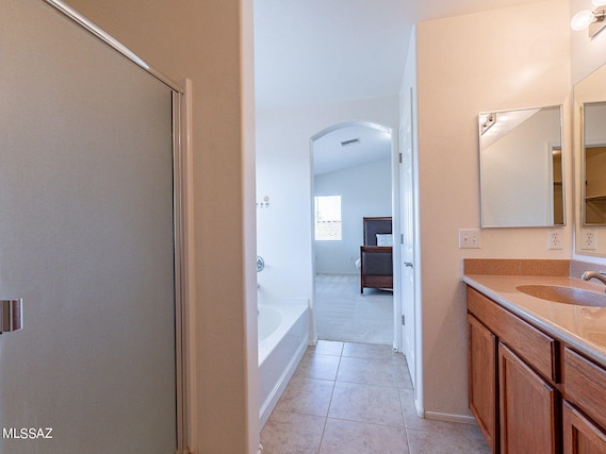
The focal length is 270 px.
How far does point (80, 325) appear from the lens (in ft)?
2.91

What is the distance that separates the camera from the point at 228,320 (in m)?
1.21

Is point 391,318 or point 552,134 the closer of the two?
point 552,134

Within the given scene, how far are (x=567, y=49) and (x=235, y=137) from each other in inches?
74.6

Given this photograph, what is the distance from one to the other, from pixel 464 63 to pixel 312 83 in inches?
47.4

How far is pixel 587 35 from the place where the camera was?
1.39 meters

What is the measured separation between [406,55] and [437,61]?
0.47 m

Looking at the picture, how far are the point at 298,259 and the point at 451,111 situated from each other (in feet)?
6.02

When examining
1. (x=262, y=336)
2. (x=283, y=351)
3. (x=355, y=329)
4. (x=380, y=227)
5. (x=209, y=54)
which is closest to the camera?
(x=209, y=54)

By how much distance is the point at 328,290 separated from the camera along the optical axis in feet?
17.0

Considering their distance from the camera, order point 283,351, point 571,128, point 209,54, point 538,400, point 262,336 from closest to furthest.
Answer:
point 538,400, point 209,54, point 571,128, point 283,351, point 262,336

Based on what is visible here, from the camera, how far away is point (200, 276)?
124 cm

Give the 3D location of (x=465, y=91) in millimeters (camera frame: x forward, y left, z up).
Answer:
(1610, -979, 813)

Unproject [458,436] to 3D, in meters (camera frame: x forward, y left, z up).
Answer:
(1.50, -0.87, -1.18)

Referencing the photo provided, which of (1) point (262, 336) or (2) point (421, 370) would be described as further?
(1) point (262, 336)

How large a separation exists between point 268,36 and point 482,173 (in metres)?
1.62

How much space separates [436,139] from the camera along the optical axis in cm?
165

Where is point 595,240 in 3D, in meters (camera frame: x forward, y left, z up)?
(1.38, -1.50, -0.07)

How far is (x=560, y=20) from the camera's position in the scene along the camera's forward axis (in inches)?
59.1

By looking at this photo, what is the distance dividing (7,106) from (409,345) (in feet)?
8.39

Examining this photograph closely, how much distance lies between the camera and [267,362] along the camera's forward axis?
1721 mm

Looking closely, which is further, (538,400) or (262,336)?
(262,336)

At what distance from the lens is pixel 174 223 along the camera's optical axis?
1221 millimetres
